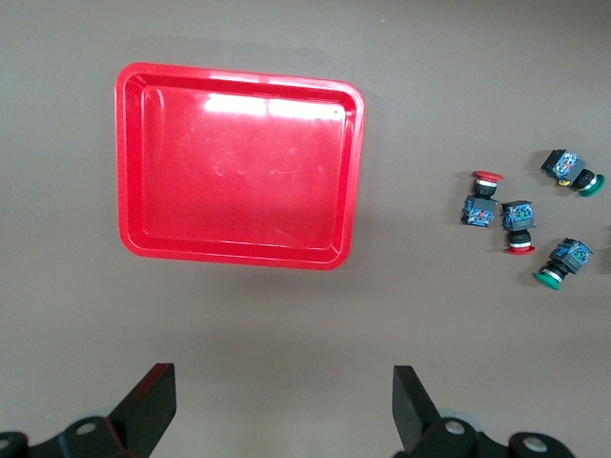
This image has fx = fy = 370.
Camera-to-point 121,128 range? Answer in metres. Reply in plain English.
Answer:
The camera sees point 121,128 at a depth of 0.490 m.
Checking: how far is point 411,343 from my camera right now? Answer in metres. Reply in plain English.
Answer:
Point 411,343 sits 0.609 m from the camera.
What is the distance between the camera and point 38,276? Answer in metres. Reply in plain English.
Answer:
Seen from the camera, point 38,276 lies at a depth of 0.566 m.
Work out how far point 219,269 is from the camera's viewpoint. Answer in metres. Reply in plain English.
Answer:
The distance between the lens and point 219,269 is 0.571 m.
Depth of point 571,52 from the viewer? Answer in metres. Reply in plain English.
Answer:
Along the camera's viewing axis, point 571,52 is 0.512 m out.
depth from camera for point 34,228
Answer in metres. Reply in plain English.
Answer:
The camera sees point 34,228 at a depth of 0.548 m.
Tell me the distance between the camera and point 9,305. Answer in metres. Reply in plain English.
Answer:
Judging by eye, point 9,305 is 0.575 m from the camera.
